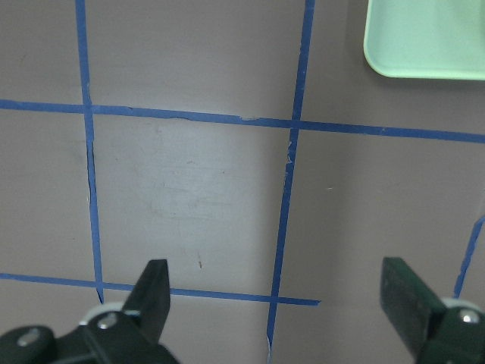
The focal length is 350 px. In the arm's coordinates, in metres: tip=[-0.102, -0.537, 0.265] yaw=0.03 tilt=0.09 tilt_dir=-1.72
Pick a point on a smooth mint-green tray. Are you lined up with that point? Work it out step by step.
Smooth mint-green tray: pixel (417, 38)
Spot straight below the gripper: (267, 147)
Offset right in the image ≈ 0.158 m
Offset up in the image ≈ 0.114 m
Image right, in the arm's axes = (cos(yaw), sin(yaw)) = (cos(0.03), sin(0.03)) = (1.000, 0.030)
Image up, in the arm's axes = (-sin(yaw), cos(yaw)) = (-0.030, 1.000)
Move = offset right × image right + offset up × image up = 0.158 × (1.000, 0.030) + 0.114 × (-0.030, 1.000) = (0.155, 0.119) m
Target = tip + move = (-0.102, -0.537) + (0.155, 0.119) = (0.053, -0.418) m
Length of the move = √(0.155² + 0.119²) = 0.195 m
Lined up (within 0.02 m)? 0.195 ≥ 0.02, so no
